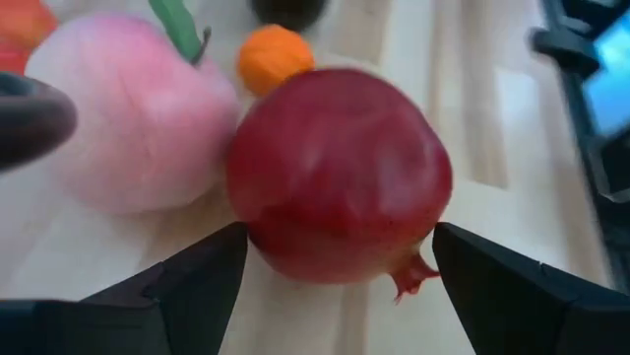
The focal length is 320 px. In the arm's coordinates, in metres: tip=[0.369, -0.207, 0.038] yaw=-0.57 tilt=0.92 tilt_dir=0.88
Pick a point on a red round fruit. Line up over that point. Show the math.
Red round fruit: pixel (339, 177)
Where the gripper would land: (346, 236)
Error right in the picture ≈ -0.009 m
Error up in the picture ≈ 0.003 m
Picture right, in the arm's axes = (cos(yaw), sin(yaw)) = (cos(-0.57), sin(-0.57)) = (0.842, -0.540)
Picture up, in the arm's axes = (-sin(yaw), cos(yaw)) = (0.540, 0.842)
Move = error right · picture right + error up · picture up = -0.009 · (0.842, -0.540) + 0.003 · (0.540, 0.842) = (-0.006, 0.007) m
Target = tip + move = (0.369, -0.207) + (-0.006, 0.007) = (0.363, -0.200) m
Distance to move = √((-0.006)² + 0.007²) = 0.009 m
Lined up before the move (within 0.02 m)? 0.009 < 0.02, so yes
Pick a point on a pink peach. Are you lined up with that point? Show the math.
Pink peach: pixel (138, 128)
Where the gripper would land: (346, 236)
Error right in the picture ≈ -0.067 m
Error up in the picture ≈ 0.019 m
Picture right, in the arm's axes = (cos(yaw), sin(yaw)) = (cos(-0.57), sin(-0.57)) = (0.842, -0.540)
Picture up, in the arm's axes = (-sin(yaw), cos(yaw)) = (0.540, 0.842)
Move = error right · picture right + error up · picture up = -0.067 · (0.842, -0.540) + 0.019 · (0.540, 0.842) = (-0.046, 0.052) m
Target = tip + move = (0.369, -0.207) + (-0.046, 0.052) = (0.323, -0.155) m
Distance to move = √((-0.046)² + 0.052²) = 0.069 m
Lined up (within 0.02 m)? 0.069 ≥ 0.02, so no
